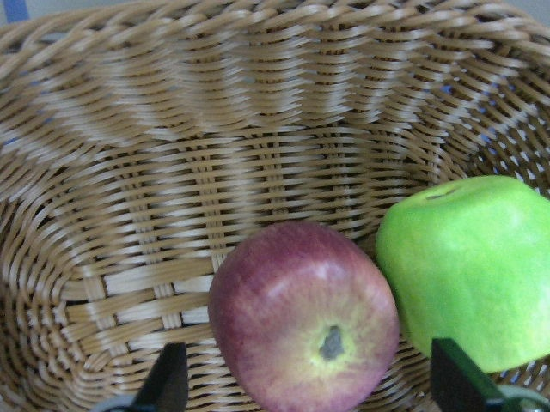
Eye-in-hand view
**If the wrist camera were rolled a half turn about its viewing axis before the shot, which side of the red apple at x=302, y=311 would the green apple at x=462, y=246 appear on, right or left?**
left

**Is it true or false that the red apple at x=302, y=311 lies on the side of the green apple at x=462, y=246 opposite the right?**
true

